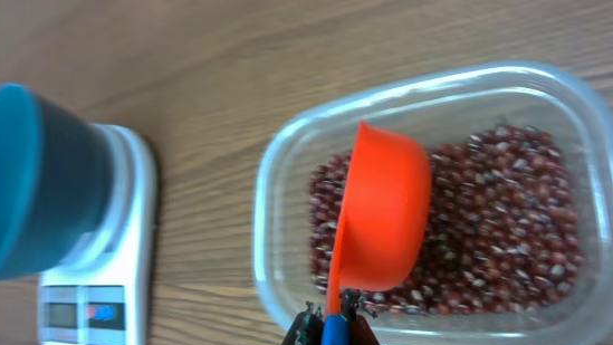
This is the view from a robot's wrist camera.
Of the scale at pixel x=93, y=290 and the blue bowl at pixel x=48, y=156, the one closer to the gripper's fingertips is the blue bowl.
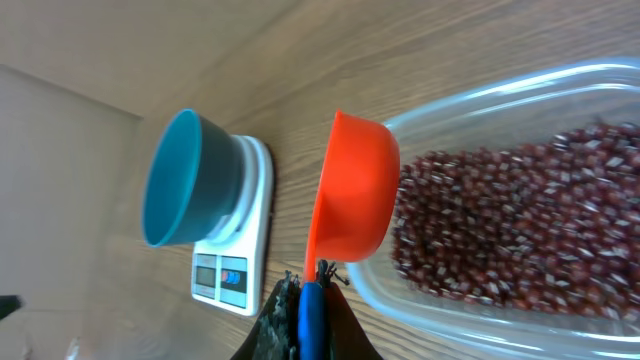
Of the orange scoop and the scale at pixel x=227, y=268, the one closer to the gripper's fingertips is the orange scoop.
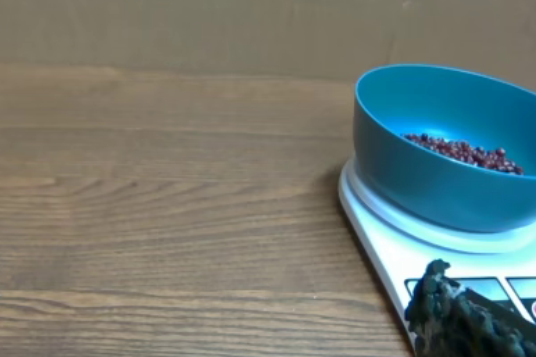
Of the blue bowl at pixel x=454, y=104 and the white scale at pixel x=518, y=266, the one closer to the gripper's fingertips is the white scale.
